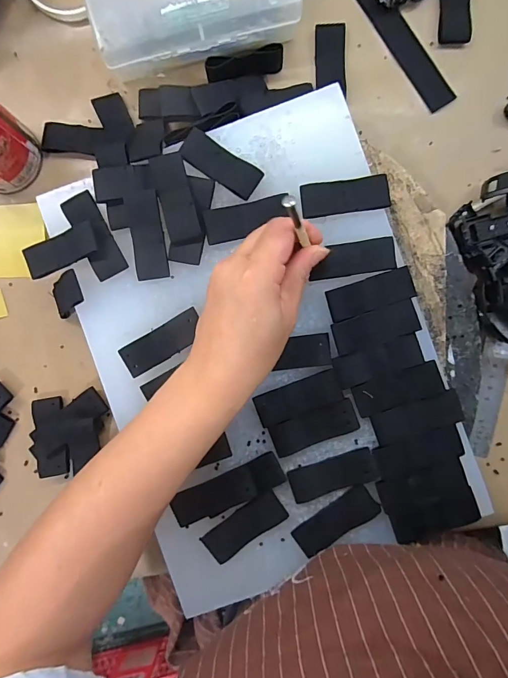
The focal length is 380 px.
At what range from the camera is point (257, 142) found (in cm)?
29.3

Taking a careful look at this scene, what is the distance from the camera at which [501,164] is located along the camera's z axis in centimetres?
32.5

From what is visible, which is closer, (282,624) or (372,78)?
(282,624)

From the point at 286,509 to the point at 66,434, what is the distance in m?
0.19

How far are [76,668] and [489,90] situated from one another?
53.1 centimetres

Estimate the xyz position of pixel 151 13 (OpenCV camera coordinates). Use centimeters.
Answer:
(-8.0, -25.2, 28.3)

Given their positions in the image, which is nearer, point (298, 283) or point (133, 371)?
point (298, 283)

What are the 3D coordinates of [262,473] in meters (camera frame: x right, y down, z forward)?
(0.006, 0.103, 0.292)

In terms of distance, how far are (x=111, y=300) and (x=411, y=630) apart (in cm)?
28.2

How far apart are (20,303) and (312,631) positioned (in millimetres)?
333

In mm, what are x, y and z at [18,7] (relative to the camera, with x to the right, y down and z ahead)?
(-212, -298, 328)

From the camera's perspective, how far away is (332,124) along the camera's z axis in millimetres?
291

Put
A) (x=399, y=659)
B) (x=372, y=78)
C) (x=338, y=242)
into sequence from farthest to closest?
(x=372, y=78) > (x=338, y=242) > (x=399, y=659)

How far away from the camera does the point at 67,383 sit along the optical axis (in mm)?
336

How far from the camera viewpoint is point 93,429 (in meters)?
0.32

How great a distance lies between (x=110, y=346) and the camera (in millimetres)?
293

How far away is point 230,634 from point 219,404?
0.15 metres

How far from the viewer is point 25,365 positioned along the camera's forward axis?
0.34m

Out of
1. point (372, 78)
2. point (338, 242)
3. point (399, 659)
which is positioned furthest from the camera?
point (372, 78)

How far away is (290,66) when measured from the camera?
0.33 m

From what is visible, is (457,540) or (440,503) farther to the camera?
(457,540)

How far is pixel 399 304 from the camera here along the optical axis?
0.29 meters

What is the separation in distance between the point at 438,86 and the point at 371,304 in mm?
211
